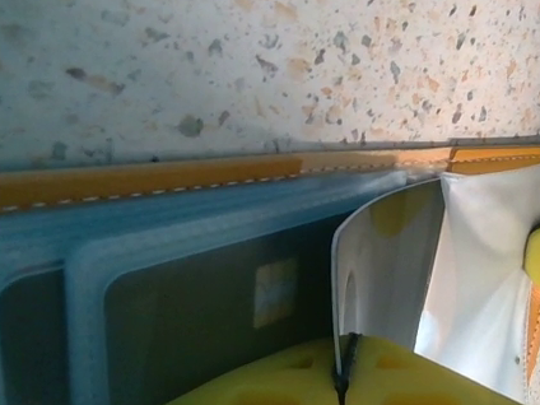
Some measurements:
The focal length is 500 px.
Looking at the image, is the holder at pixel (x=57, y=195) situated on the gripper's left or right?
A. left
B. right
A. left
